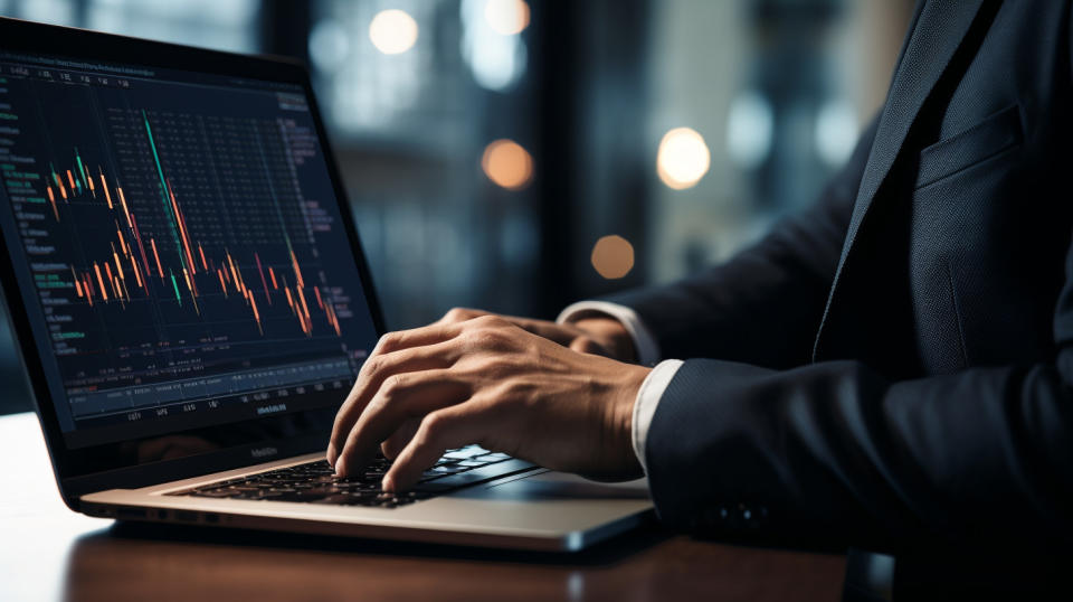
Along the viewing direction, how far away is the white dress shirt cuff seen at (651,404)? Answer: 89.6cm
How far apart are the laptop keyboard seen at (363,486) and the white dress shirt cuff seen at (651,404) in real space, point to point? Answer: 18.5cm
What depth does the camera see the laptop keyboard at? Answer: 93.2cm
